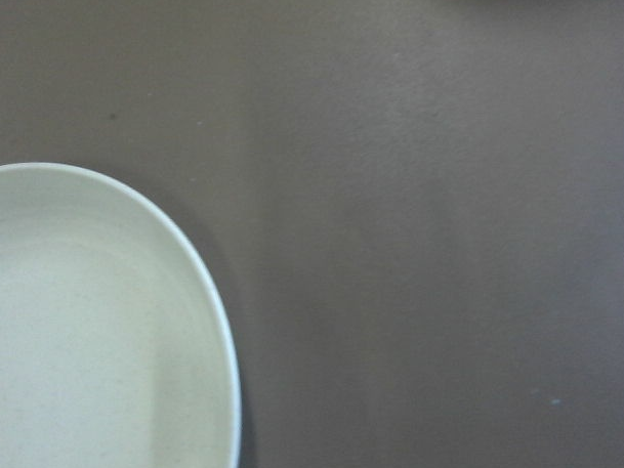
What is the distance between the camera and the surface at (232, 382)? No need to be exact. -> 18 centimetres
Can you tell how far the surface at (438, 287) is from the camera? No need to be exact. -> 18 centimetres
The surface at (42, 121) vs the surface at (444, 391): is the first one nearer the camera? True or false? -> false
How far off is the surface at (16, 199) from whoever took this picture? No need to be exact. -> 22 centimetres
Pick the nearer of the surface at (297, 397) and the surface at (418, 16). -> the surface at (297, 397)
